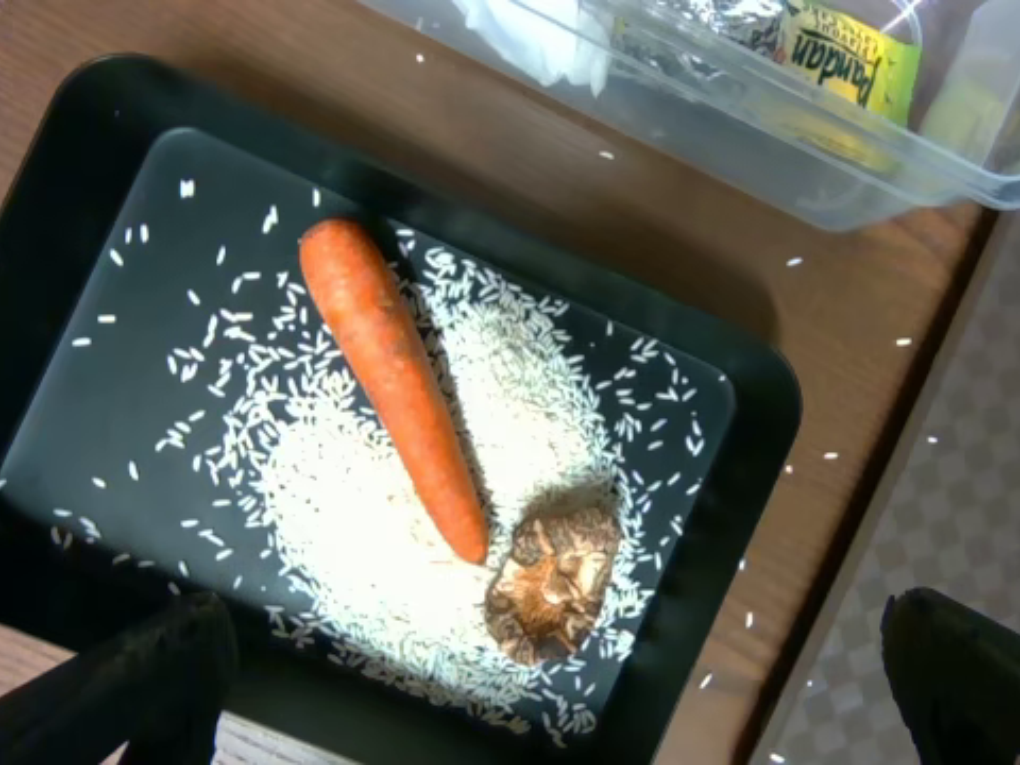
Check the length of the carrot at pixel column 351, row 285. No need to be exact.
about 5 inches

What's the grasp width for the carrot at pixel column 351, row 285? No need to be exact.
about 1 inch

If I'm looking through this camera, how far away is the black tray at pixel column 139, row 126? No need to be exact.
about 10 inches

Estimate the camera's range to the white napkin at pixel column 553, row 54. No need to be exact.
about 10 inches

Estimate the camera's range to the carrot at pixel column 351, row 285. No need to be exact.
about 9 inches

